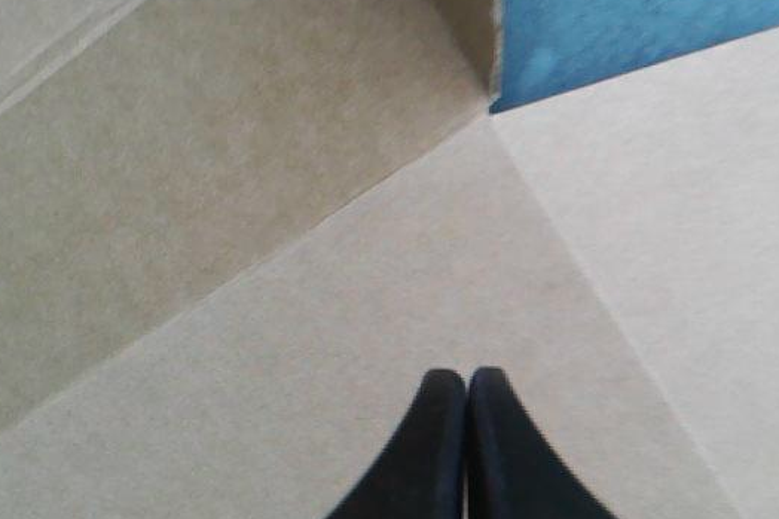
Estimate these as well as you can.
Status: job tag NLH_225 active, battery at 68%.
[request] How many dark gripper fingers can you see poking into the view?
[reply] Two
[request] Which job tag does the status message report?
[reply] The job tag is NLH_225.
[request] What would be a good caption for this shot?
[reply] Dark gripper tips hover over plain cardboard-like panels beside a splash of blue.
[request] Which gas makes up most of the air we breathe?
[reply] Nitrogen
[request] How far do I shift left or right to line up with the spot at x=277, y=280 (centimeters)?
[reply] Left: 5.4 centimeters
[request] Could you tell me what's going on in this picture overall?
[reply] It's a close-up of plain, cardboard-like surfaces in tan and pale grey, meeting along straight, slanting edges. A patch of blue shows in the upper right, and the dark tips of a gripper reach in from the bottom. Nothing is being held that can be seen.
[request] How far forward along the gripper's pointing direction does the spot at x=277, y=280 sit relative to the gripper's fingertips (centimeters)?
[reply] ~9.6 centimeters
